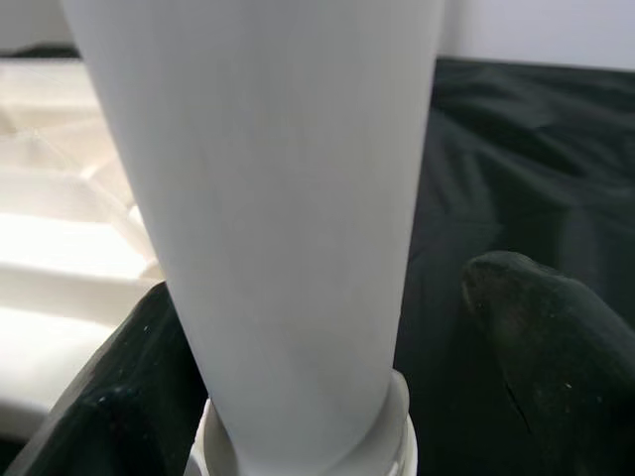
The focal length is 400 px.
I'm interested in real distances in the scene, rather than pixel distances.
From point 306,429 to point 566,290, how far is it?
0.167 feet

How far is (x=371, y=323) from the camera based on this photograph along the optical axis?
0.06m

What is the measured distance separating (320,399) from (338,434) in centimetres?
1.1

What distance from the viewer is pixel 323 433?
0.07m

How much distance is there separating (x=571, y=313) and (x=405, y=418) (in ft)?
0.12

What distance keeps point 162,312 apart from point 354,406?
3.6 cm

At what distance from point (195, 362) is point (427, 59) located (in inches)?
2.35

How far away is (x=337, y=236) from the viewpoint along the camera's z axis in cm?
5.2

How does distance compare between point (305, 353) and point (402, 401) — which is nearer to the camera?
point (305, 353)

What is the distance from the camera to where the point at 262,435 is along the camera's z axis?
0.07m

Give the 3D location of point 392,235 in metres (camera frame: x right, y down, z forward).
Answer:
(0.011, 0.000, 0.057)

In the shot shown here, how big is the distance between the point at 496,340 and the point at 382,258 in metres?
0.04

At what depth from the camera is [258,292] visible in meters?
0.05

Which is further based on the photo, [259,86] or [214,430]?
[214,430]

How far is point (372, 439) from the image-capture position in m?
0.07

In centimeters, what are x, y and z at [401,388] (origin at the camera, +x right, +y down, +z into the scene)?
(1.7, 3.2, 8.3)

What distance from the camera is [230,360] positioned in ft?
0.20

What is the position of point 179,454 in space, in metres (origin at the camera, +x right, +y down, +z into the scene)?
(-0.023, 0.036, 0.065)

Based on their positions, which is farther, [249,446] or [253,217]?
[249,446]

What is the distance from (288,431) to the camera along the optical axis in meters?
0.07

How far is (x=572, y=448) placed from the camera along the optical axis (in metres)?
0.06
